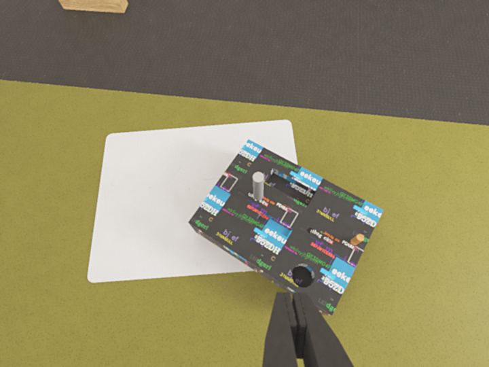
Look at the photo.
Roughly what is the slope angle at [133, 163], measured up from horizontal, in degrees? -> 0 degrees.
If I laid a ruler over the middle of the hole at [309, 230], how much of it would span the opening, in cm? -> 0.7 cm.
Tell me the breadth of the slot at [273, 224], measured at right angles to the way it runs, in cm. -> 1.1 cm.
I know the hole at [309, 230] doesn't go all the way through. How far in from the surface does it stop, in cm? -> 0.3 cm.
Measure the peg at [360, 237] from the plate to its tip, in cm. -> 2.3 cm.
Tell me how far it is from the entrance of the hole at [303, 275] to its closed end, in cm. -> 1.7 cm.
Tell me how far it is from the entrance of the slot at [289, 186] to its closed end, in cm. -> 1.3 cm.
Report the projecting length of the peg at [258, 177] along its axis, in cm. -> 5.8 cm.
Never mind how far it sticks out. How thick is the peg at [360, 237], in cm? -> 0.8 cm.
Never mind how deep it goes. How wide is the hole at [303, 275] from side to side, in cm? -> 2.6 cm.
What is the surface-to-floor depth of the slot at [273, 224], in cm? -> 0.3 cm.
